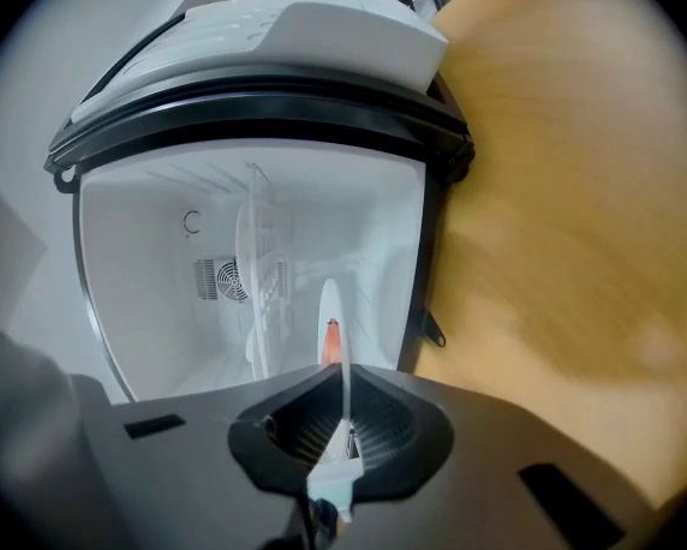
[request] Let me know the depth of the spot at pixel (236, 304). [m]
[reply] About 0.362 m.
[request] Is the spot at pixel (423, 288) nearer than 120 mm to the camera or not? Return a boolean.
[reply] False
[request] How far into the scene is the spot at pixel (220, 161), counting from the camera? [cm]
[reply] 14.8 cm.
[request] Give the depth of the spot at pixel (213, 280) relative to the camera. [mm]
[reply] Around 338 mm.
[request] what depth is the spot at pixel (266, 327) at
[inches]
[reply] The depth is 9.1 in.
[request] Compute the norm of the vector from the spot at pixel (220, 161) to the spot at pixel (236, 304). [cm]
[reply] My estimate is 30.0 cm.
